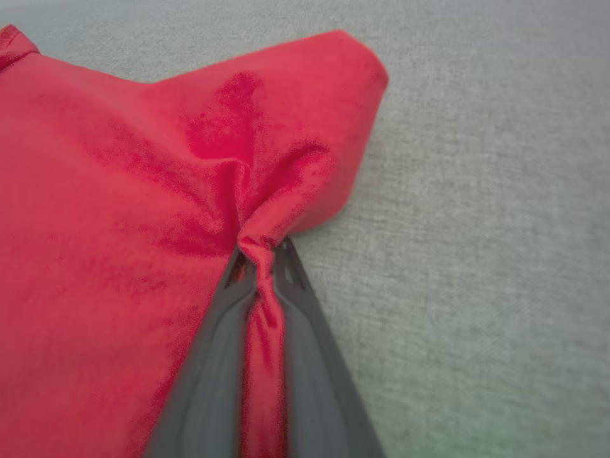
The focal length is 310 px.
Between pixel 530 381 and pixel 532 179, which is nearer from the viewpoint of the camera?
pixel 530 381

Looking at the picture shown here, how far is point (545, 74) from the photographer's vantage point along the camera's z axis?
0.141 metres

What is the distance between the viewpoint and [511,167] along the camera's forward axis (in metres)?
0.112

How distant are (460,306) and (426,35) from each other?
145mm

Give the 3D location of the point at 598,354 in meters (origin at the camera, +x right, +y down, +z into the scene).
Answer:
(0.073, 0.031, 0.082)

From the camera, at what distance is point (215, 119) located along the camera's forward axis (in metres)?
0.100

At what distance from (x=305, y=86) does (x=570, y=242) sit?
0.295 ft

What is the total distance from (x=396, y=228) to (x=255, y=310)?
0.173ft

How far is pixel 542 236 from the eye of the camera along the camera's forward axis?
99mm

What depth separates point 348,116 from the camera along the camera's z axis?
8.8 centimetres

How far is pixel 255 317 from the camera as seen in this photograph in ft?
0.242

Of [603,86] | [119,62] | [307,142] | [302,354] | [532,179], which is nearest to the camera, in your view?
[302,354]

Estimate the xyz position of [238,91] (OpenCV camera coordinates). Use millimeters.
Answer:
(-21, -44, 96)

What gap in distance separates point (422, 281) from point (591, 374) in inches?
1.71

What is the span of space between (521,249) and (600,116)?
75 millimetres

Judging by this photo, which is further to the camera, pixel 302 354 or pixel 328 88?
pixel 328 88

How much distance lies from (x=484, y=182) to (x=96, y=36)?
0.852 ft

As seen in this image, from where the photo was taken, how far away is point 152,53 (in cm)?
17.5

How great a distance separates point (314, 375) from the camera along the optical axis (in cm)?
6.1

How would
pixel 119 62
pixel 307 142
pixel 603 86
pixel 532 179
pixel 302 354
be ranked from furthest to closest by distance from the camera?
pixel 119 62 → pixel 603 86 → pixel 532 179 → pixel 307 142 → pixel 302 354

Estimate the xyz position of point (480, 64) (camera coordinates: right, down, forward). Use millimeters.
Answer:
(79, -75, 147)

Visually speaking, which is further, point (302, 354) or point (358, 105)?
point (358, 105)

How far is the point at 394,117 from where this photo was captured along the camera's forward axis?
129 millimetres
